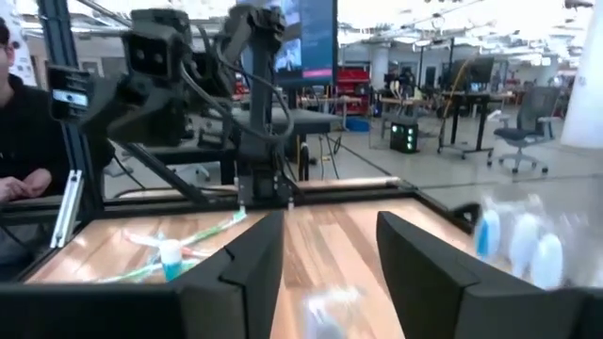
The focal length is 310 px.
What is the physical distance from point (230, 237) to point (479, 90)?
5190 millimetres

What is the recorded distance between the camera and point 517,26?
15.627 feet

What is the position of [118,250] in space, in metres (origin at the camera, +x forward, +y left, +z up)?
(0.523, 0.317, -0.139)

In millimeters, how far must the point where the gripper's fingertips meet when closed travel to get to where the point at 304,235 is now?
486

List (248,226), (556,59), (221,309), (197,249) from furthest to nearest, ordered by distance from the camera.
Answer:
1. (556,59)
2. (248,226)
3. (197,249)
4. (221,309)

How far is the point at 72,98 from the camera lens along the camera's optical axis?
1.027 feet

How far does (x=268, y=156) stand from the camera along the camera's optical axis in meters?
0.658

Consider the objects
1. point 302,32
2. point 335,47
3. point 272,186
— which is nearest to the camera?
point 272,186

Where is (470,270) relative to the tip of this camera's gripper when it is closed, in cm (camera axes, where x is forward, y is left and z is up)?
(-4.6, -2.5, -0.2)

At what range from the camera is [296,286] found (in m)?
0.434

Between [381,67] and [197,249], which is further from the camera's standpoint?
[381,67]

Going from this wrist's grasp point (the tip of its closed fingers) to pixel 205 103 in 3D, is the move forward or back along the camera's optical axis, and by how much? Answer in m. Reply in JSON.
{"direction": "forward", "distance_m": 0.226}

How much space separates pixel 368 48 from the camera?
519.0cm

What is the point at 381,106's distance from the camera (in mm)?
5394

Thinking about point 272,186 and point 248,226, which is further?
point 272,186

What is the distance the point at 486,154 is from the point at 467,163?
66.0 centimetres

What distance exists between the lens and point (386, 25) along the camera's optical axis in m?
5.071

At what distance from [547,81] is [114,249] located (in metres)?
6.309

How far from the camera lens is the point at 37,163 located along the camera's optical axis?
1105 mm

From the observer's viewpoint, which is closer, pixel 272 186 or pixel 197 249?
pixel 197 249

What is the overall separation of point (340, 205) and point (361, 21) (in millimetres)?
5095

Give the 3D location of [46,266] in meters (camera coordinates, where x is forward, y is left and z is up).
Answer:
(0.478, 0.403, -0.150)

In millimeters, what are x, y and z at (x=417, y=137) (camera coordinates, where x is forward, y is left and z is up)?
(4950, -1883, 533)

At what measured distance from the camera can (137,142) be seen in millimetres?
287

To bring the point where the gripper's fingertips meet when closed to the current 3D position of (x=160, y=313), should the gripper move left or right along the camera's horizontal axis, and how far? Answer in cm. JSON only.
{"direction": "left", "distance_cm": 2.7}

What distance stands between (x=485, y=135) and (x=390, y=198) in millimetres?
5195

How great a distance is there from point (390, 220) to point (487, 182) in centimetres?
419.2
